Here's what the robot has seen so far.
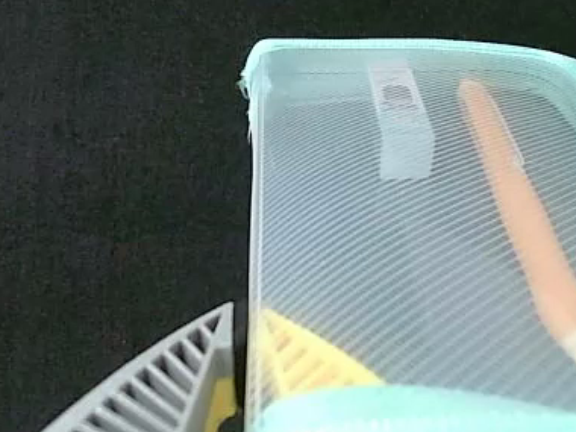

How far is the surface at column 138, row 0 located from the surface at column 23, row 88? Roughly 7.0 cm in a straight line.
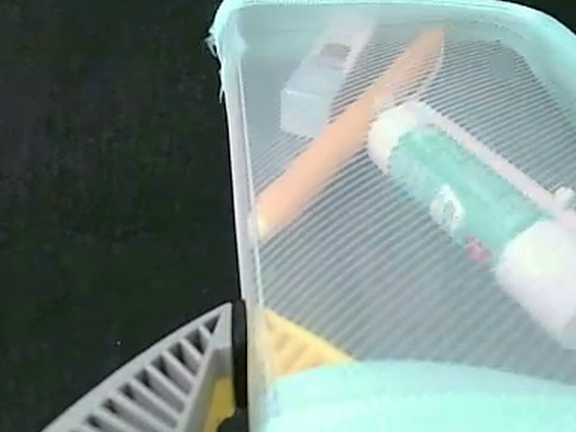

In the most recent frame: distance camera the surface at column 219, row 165 Around 28.3 cm.
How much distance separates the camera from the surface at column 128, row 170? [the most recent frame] I'd estimate 28.7 cm.
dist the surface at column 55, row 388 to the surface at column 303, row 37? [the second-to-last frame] Best guess: 18.5 cm.
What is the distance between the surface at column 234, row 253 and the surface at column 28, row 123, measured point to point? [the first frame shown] Roughly 12.2 cm.
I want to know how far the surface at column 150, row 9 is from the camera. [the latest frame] About 31.4 cm from the camera.
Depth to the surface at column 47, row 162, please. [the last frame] Its depth is about 29.2 cm.
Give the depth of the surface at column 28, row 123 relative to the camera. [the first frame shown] About 32.1 cm from the camera.
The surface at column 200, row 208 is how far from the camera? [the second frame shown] 27.7 cm, roughly.
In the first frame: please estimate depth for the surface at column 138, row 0 Estimated at 33.7 cm.
